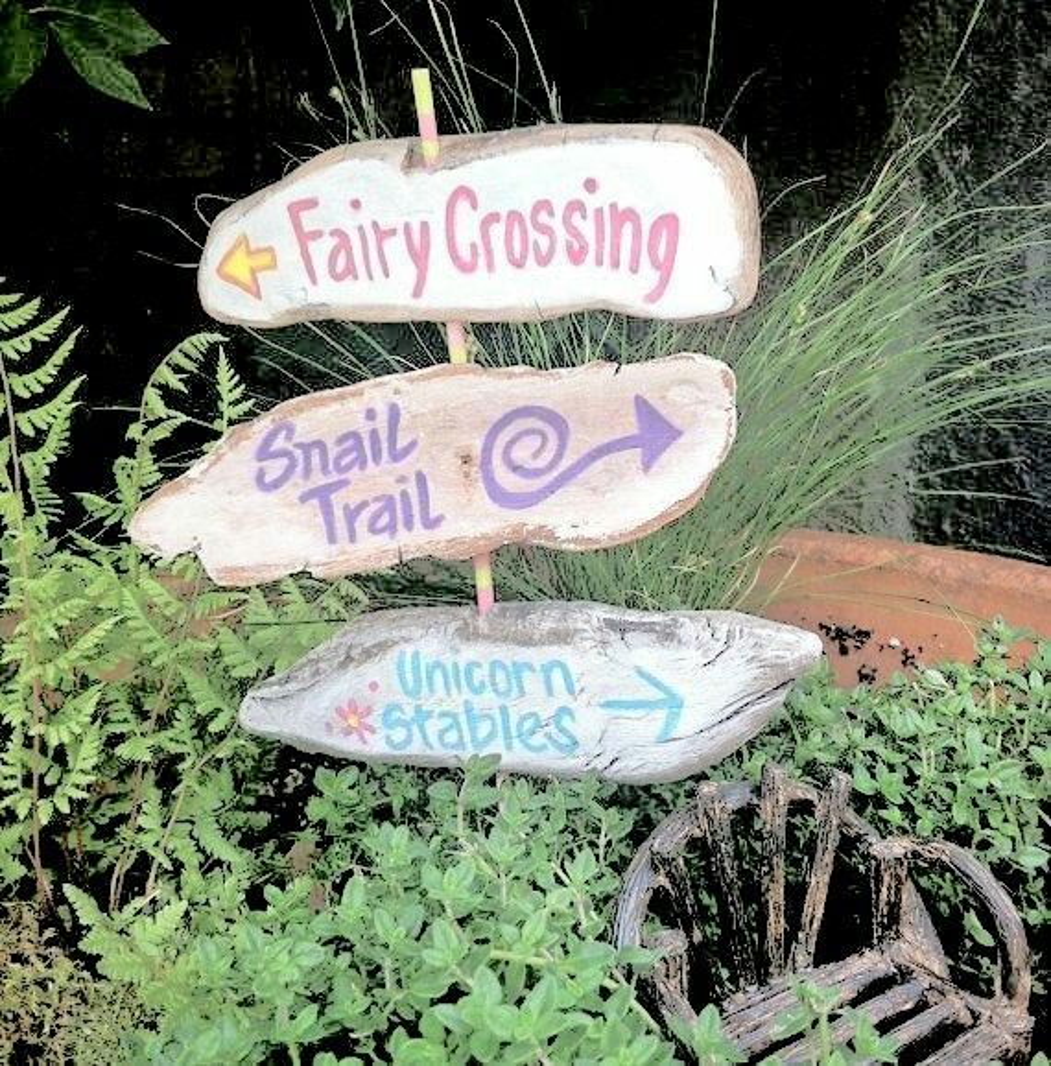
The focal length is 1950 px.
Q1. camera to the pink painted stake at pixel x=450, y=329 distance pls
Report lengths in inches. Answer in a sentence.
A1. The pink painted stake at pixel x=450, y=329 has a depth from the camera of 22.1in.

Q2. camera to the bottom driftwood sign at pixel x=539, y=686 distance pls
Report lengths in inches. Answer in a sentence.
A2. The bottom driftwood sign at pixel x=539, y=686 has a depth from the camera of 22.5in.

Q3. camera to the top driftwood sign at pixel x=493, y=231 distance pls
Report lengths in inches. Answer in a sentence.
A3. The top driftwood sign at pixel x=493, y=231 has a depth from the camera of 21.1in.

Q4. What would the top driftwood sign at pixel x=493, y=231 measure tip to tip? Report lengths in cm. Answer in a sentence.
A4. The estimated length of the top driftwood sign at pixel x=493, y=231 is 15.2cm.

